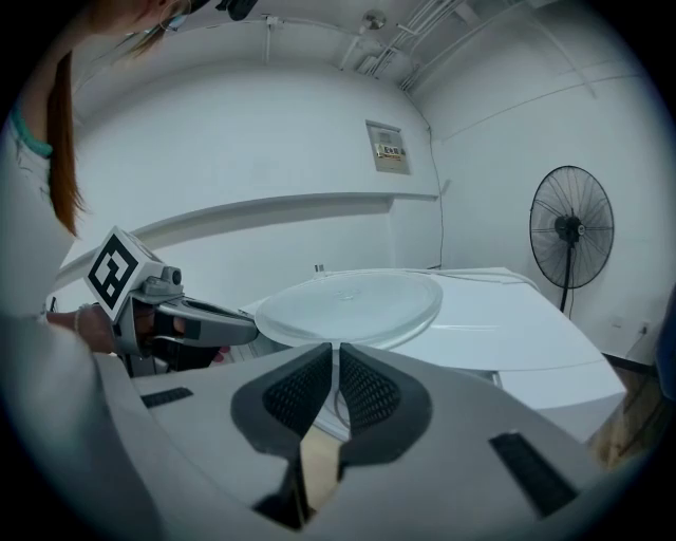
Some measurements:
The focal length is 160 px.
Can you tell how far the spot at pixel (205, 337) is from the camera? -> 11 centimetres.
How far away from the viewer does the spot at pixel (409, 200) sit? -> 142 centimetres.
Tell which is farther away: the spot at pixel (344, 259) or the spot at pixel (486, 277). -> The spot at pixel (344, 259).
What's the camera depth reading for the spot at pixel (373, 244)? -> 143 centimetres.
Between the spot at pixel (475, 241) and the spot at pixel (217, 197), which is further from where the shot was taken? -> The spot at pixel (475, 241).
